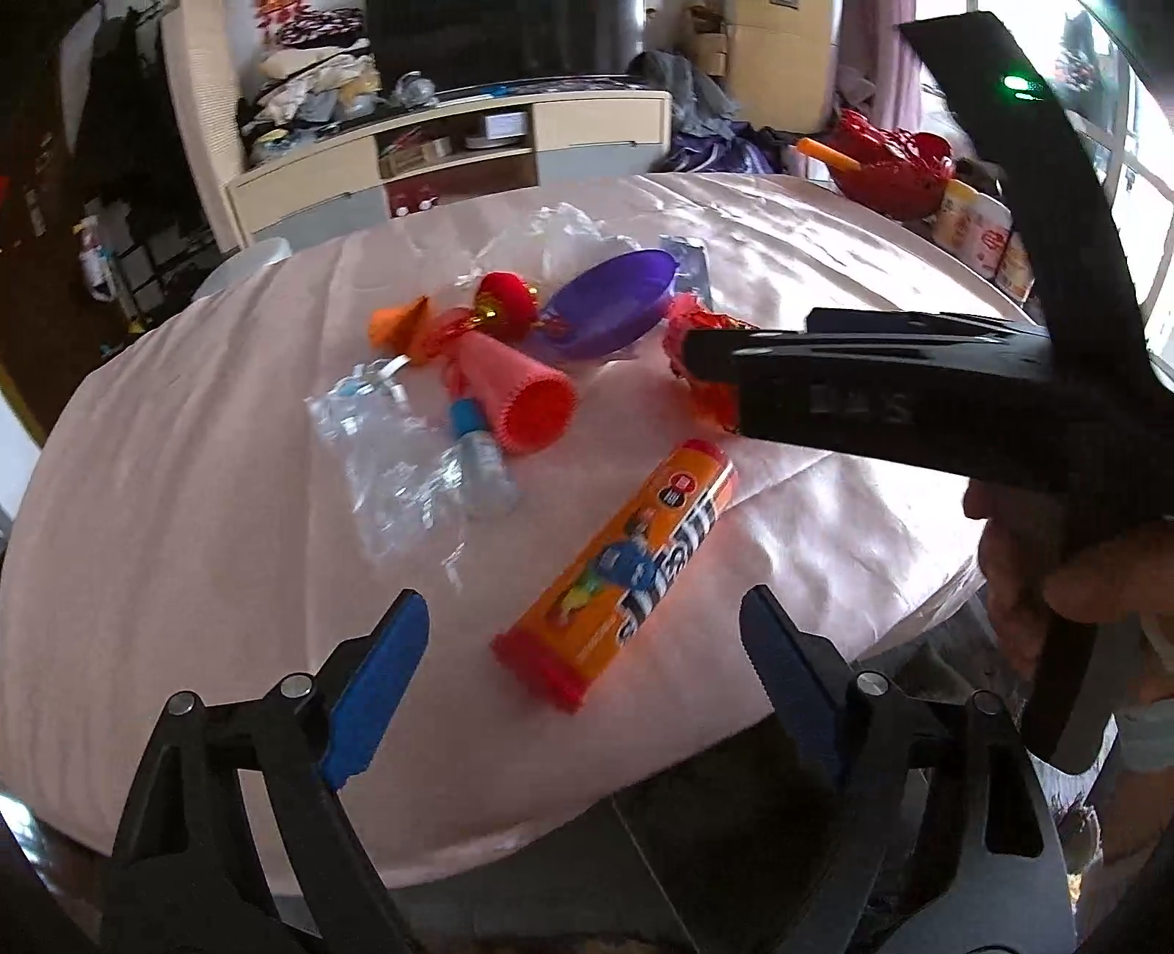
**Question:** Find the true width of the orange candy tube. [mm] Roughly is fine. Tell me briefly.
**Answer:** Roughly 27 mm.

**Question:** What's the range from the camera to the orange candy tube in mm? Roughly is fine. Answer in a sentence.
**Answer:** It's 122 mm away.

